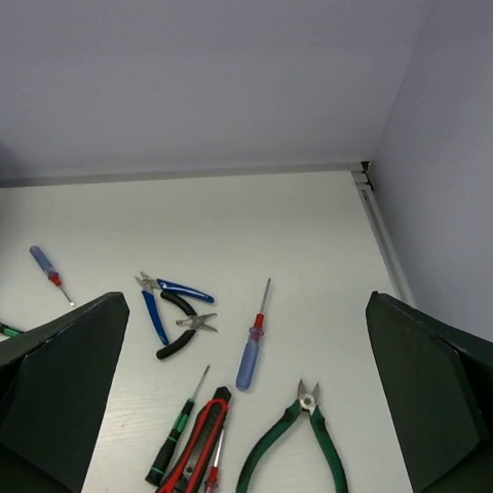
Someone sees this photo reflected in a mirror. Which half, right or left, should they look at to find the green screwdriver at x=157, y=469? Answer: Right.
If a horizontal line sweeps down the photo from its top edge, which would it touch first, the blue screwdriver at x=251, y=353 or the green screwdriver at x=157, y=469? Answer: The blue screwdriver.
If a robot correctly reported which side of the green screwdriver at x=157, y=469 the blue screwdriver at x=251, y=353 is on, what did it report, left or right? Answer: Right.
